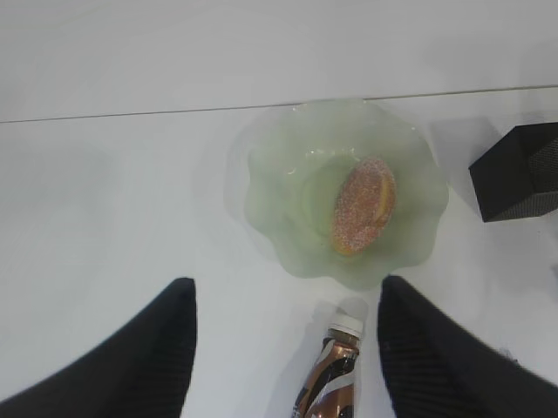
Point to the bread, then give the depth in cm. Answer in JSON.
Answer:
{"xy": [363, 205], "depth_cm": 44.7}

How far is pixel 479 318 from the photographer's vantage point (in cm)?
47.5

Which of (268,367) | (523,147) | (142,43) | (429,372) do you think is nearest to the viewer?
(429,372)

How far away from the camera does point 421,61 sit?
0.580 metres

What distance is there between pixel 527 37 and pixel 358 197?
14.56 inches

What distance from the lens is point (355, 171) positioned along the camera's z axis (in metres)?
0.464

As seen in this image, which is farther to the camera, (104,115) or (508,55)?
(508,55)

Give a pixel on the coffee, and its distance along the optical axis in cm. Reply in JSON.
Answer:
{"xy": [336, 383], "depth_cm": 40.6}

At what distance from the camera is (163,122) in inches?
21.43

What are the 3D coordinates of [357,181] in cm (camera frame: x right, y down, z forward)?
(8.2, -1.4, 45.4)

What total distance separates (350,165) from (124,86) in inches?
12.15

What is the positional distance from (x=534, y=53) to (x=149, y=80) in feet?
1.702

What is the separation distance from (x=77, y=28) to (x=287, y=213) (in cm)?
38.8

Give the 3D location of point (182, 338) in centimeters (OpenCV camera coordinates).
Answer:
(-2.4, 3.5, 10.4)

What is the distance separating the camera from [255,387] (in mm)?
449

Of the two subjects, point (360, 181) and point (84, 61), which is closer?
point (360, 181)

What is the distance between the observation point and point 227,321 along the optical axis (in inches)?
18.45

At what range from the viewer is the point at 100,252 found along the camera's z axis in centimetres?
49.1

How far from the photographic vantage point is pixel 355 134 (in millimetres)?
513
